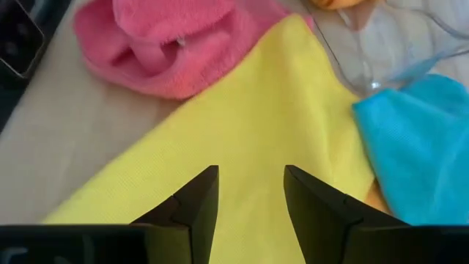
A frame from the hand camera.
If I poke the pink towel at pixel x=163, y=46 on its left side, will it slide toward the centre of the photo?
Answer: yes
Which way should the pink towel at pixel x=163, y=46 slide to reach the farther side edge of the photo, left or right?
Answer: right
